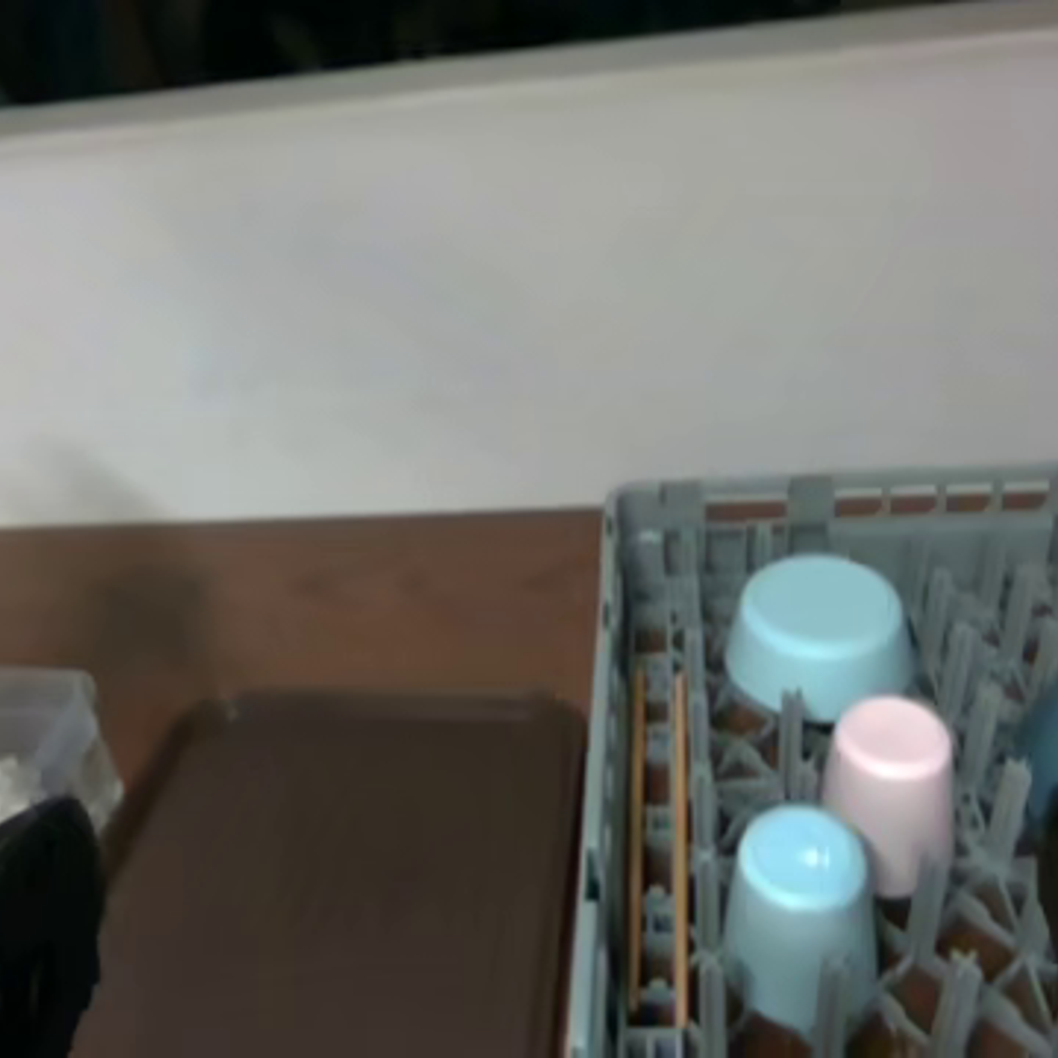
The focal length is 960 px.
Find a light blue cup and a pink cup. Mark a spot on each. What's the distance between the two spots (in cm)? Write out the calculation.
Light blue cup: pixel (797, 927), depth ≈ 41.3 cm
Pink cup: pixel (889, 794), depth ≈ 46.4 cm
Gap across the image ≈ 7.2 cm
Depth gap = 46.4 − 41.3 = 5.1 cm
Straight-line distance = √(gap across the image² + depth gap²) = √(7.2² + 5.1²) = 8.8 cm
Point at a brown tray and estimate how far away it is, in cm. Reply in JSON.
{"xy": [339, 897], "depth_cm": 56.0}
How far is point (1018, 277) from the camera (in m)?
0.718
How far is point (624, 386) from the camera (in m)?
0.803
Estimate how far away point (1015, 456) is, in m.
0.798
